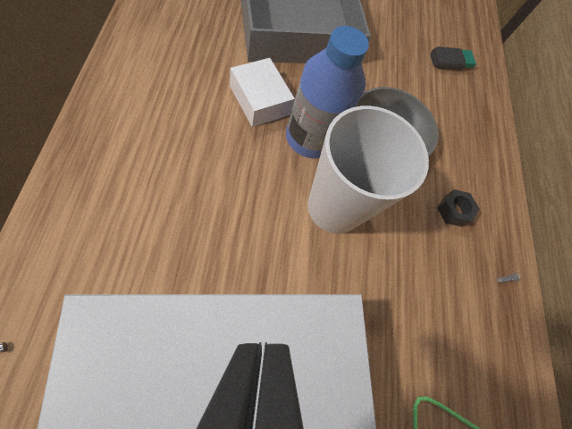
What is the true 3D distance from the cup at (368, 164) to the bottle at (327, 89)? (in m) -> 0.077 metres
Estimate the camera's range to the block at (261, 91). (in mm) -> 358 millimetres
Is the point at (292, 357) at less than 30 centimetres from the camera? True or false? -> True
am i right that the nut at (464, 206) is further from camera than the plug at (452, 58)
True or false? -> False
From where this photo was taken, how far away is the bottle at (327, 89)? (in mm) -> 285 millimetres
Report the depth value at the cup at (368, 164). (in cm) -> 32.0 centimetres
